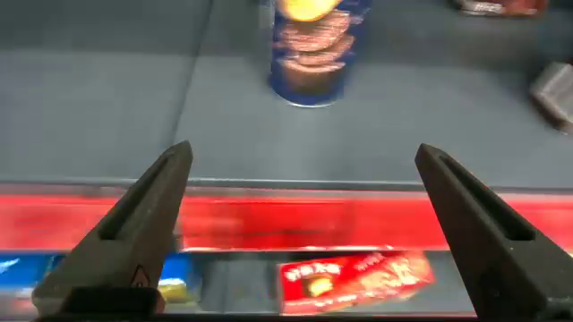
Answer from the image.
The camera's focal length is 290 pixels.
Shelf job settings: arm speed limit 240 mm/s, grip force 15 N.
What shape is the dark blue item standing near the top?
It looks like an upright cylinder with a rounded base.

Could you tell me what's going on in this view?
Two dark gripper fingers reach in from the lower corners towards a grey shelf with a red strip along its front edge. A dark blue cylindrical container stands on the shelf, with a few other items partly in view at the right. Below the strip, a red packet and some blue items can be seen.

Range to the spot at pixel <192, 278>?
about 46.8 centimeters

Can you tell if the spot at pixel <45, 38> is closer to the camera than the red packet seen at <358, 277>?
yes

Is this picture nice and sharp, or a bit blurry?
It's rather blurry, with soft edges on the items and their printing.

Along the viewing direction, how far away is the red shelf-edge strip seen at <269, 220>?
about 18.6 centimeters

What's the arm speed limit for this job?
The arm speed limit is 240 mm/s.

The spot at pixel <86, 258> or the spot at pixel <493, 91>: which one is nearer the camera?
the spot at pixel <86, 258>

